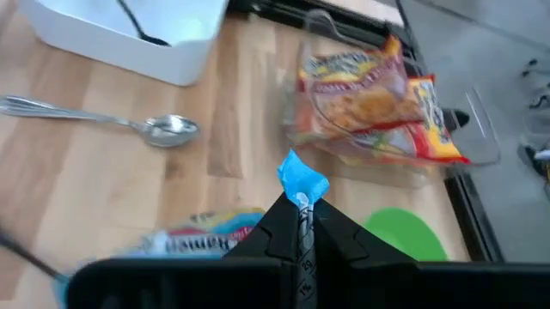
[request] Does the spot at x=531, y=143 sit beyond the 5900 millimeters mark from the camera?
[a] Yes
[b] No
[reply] [b] No
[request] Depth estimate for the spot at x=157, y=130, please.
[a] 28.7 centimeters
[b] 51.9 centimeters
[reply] [a] 28.7 centimeters
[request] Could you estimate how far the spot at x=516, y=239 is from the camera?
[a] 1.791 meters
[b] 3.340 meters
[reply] [a] 1.791 meters
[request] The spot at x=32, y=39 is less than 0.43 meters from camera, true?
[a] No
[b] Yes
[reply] [b] Yes
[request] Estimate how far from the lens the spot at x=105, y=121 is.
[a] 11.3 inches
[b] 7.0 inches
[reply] [a] 11.3 inches
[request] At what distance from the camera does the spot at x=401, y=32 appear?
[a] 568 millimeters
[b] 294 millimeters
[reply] [a] 568 millimeters
